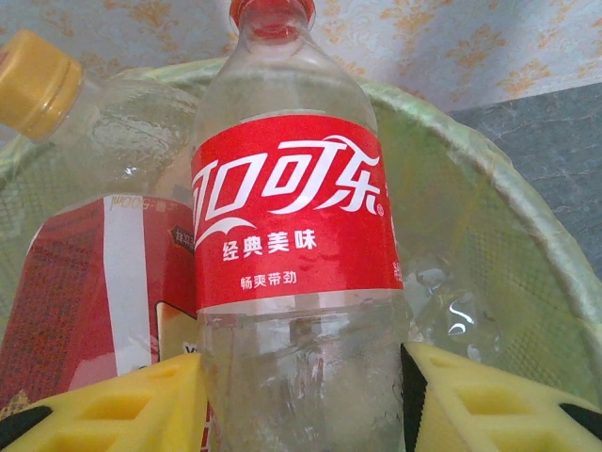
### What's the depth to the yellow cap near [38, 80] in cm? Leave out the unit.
11.0

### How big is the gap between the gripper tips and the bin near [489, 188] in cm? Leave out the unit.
9.4

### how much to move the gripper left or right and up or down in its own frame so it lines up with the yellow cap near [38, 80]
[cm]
8.0 to the left, 6.4 up

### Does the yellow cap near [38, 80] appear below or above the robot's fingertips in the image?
above

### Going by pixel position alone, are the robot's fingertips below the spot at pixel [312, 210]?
yes

